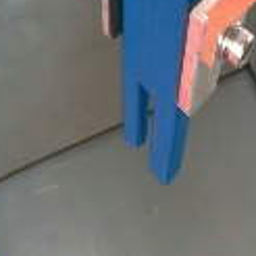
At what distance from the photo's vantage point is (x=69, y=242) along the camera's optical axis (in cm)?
34.4

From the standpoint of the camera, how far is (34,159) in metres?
0.37

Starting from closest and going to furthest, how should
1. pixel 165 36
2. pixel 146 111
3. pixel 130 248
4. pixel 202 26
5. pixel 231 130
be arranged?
pixel 202 26
pixel 165 36
pixel 146 111
pixel 130 248
pixel 231 130

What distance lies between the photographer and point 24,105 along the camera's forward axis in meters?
0.36

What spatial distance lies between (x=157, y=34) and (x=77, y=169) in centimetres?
26.4

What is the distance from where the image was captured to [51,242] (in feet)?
1.13

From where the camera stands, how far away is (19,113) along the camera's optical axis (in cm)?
36.0

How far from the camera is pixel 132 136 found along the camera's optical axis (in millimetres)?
196

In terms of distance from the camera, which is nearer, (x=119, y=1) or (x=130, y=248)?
(x=119, y=1)

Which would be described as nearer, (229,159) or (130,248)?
(130,248)

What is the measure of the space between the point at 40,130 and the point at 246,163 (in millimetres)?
238

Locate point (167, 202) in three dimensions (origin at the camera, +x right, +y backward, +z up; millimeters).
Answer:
(43, -359, -62)

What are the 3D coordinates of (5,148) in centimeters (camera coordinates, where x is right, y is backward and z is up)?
(-13.6, -36.3, -1.7)

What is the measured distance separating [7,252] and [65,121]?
0.396 ft

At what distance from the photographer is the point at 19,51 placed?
0.35 meters

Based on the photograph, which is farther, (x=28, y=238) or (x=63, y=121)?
(x=63, y=121)

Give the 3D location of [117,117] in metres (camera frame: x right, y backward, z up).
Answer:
(-0.012, -0.390, 0.009)

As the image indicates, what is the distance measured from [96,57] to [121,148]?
0.09 m

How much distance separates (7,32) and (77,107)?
96 mm

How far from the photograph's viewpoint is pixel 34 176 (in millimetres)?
376

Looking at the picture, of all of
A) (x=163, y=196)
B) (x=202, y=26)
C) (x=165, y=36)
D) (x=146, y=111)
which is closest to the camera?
(x=202, y=26)

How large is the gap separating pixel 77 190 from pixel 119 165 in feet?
0.17

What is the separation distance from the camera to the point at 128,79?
0.17 meters
